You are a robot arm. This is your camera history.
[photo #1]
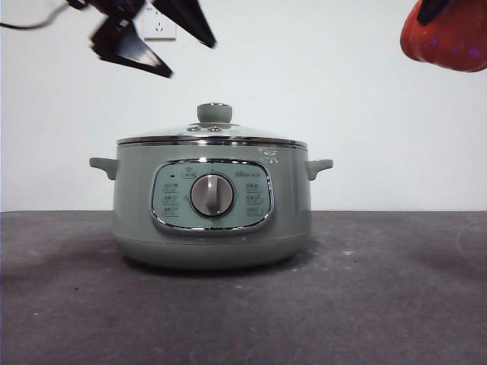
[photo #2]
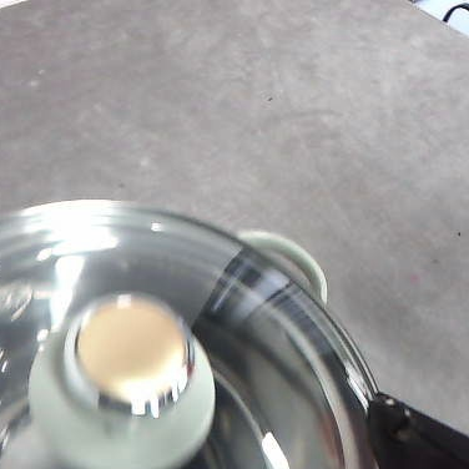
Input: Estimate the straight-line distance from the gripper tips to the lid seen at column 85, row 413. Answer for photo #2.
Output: 7.9 cm
